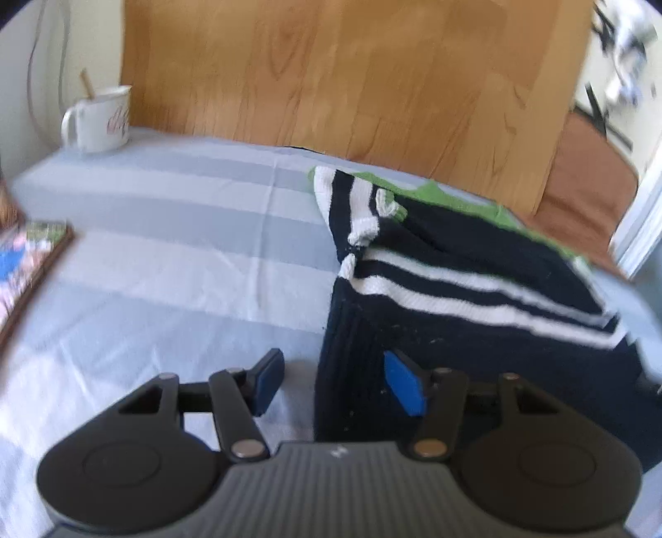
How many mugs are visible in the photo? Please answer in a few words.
One mug.
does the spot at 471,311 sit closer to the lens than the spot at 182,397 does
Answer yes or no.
No
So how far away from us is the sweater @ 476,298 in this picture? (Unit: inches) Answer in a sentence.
It's about 8.9 inches away.
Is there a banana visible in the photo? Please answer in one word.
No
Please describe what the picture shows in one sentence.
A black two-fingered gripper is in front of a dark knitted garment with white stripes, which lies on a bed with a striped grey sheet and a wooden headboard, with a white mug in the background.
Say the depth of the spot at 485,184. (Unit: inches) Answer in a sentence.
Its depth is about 18.2 inches.
